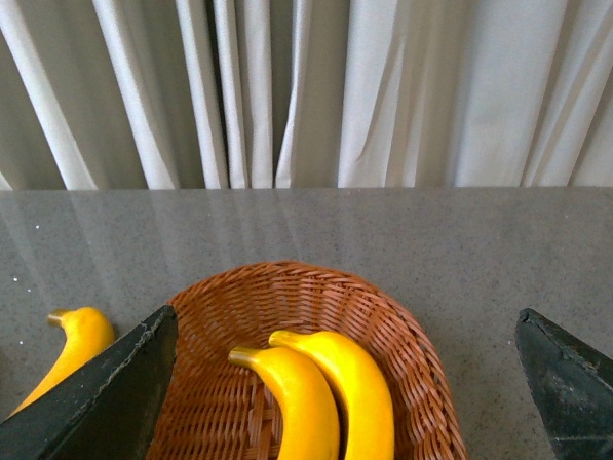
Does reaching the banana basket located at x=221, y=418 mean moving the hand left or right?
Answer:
Left, no doubt.
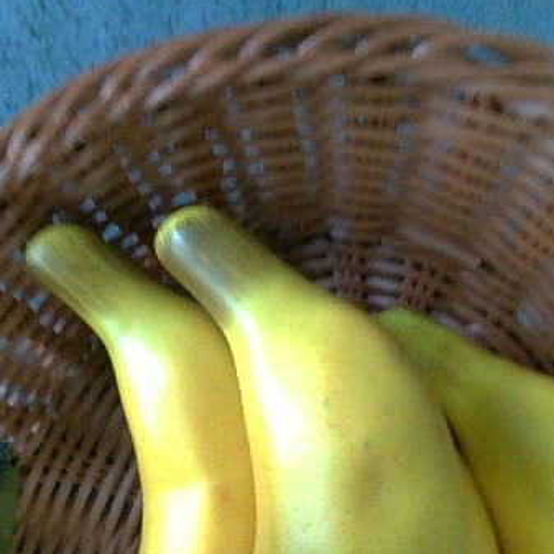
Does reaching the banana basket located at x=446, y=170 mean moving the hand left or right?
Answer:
Right, no doubt.
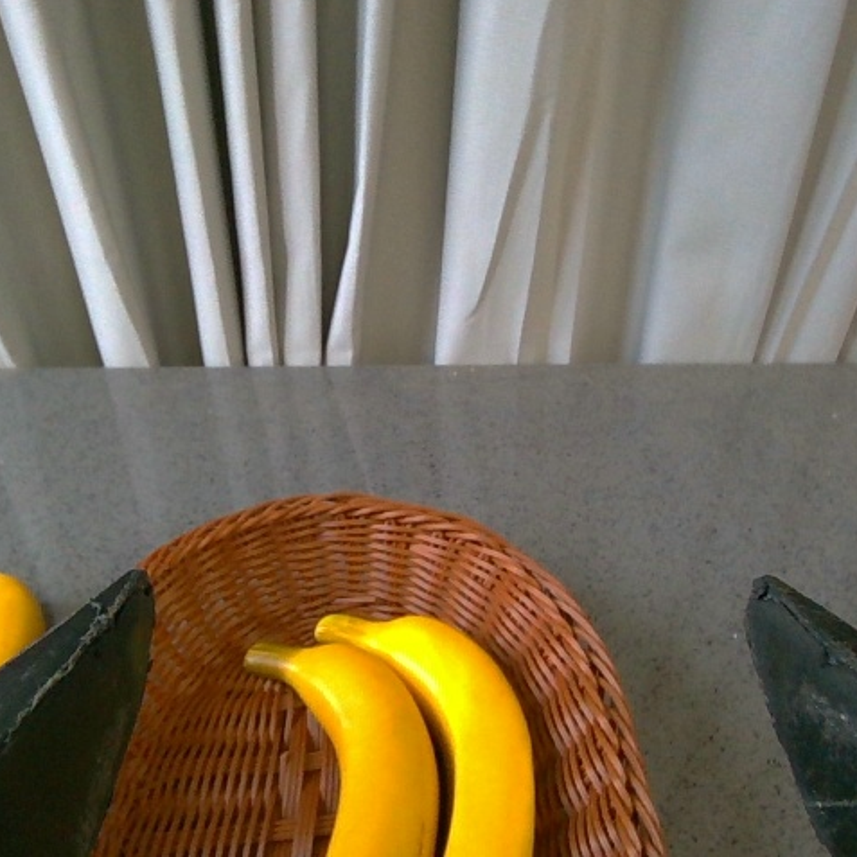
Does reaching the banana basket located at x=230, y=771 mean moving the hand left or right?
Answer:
Left, no doubt.
